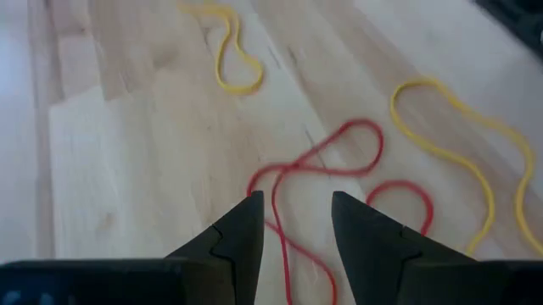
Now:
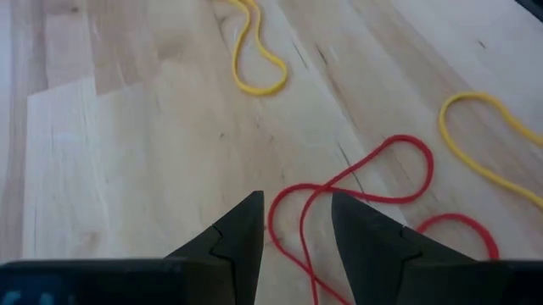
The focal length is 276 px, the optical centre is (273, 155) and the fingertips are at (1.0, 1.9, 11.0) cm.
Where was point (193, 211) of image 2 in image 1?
[186, 193]
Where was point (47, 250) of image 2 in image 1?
[73, 228]
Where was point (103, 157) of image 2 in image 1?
[113, 152]
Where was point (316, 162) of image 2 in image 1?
[287, 145]
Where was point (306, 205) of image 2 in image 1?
[277, 180]
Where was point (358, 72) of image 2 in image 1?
[323, 68]
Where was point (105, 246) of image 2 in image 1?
[119, 225]
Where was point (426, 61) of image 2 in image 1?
[382, 54]
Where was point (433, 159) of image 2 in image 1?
[384, 136]
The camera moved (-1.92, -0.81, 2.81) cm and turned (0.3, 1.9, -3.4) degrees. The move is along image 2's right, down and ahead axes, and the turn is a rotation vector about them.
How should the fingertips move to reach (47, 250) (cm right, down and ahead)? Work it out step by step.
Match in image 1: (73, 228)
Lens distortion: small
Without the rotation = (73, 228) rotated by (-0.3, -1.9, 3.4) degrees = (54, 219)
Parallax in y = 219 − 250 = -31 px
Pixels from centre = 219 − 155 = 64 px
Depth = (focal length × move down − pixels from centre × move ahead) / parallax = (276 × (-0.81) − 64 × 2.81) / (-31) = (-223.56 − 179.84) / (-31) = -403.4 / (-31) = 13.0 cm
Right of the camera ≈ -10.9 cm
Down from the camera ≈ 4.6 cm
Offset = (right, down, depth) − fingertips = (-10.9, 4.6, 13.0) − (1.0, 1.9, 11.0) = (-11.9, 2.7, 2.0) cm
If I closed now, would that point be between the fingertips? no
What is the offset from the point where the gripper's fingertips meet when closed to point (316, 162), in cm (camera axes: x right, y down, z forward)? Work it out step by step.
Match in image 1: (287, 145)
Lens distortion: small
Without the rotation = (287, 145) rotated by (-0.3, -1.9, 3.4) degrees = (278, 147)
Parallax in x = 278 − 316 = -38 px
Pixels from centre = 278 − 273 = 5 px
Depth = (focal length × move right − pixels from centre × move ahead) / parallax = (276 × (-1.92) − 5 × 2.81) / (-38) = (-529.92 − 14.05) / (-38) = -543.97 / (-38) = 14.3 cm
Right of the camera = (x − centre x) × depth / focal length = (316 − 273) × 14.3 / 276 = 2.2 cm
Down from the camera = (y − centre y) × depth / focal length = (162 − 155) × 14.3 / 276 = 0.4 cm
Offset = (right, down, depth) − fingertips = (2.2, 0.4, 14.3) − (1.0, 1.9, 11.0) = (1.2, -1.5, 3.3) cm
If I closed now, would that point be between the fingertips? no
